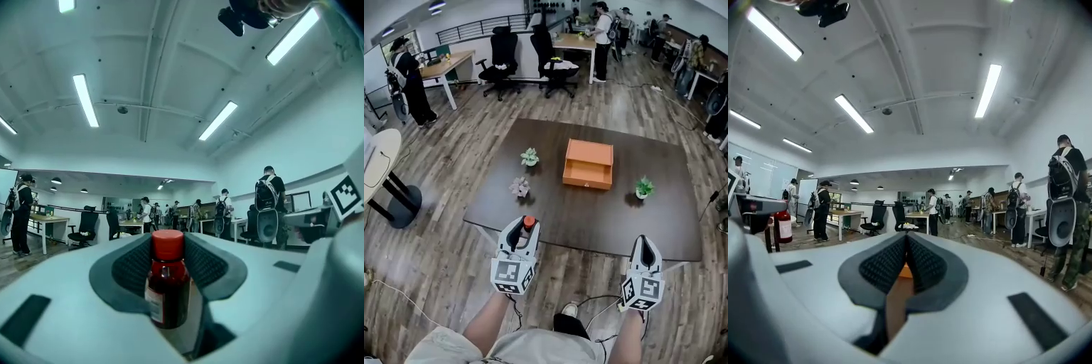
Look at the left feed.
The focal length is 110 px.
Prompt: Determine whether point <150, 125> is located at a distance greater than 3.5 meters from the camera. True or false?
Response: False.

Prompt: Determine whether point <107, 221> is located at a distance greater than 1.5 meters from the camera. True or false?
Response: True.

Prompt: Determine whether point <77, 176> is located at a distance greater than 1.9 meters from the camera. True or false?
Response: True.

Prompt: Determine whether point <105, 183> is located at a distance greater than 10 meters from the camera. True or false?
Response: False.

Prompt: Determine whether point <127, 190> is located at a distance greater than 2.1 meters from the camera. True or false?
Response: True.

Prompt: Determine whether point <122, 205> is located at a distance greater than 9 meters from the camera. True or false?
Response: False.

